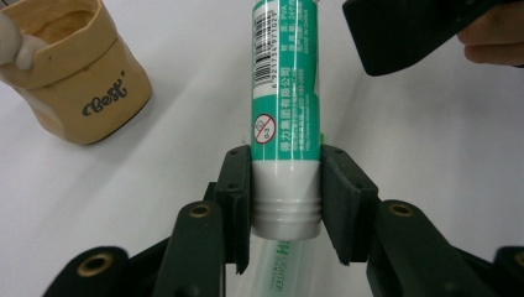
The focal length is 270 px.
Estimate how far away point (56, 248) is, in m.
0.167
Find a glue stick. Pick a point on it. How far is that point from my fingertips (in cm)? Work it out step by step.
Where the fingertips would meet: pixel (286, 164), depth ≈ 11.2 cm
Glue stick: pixel (284, 105), depth ≈ 7.7 cm
Forward = object depth - fingertip depth = 7.7 - 11.2 = -3.5 cm
Right of the fingertips ≈ -0.4 cm
Down from the fingertips ≈ -1.9 cm
Straight-line distance = √(forward² + right² + down²) = √((-3.5)² + (-0.4)² + (-1.9)²) = 4.0 cm
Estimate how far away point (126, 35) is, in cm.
28.0
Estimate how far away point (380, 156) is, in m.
0.178
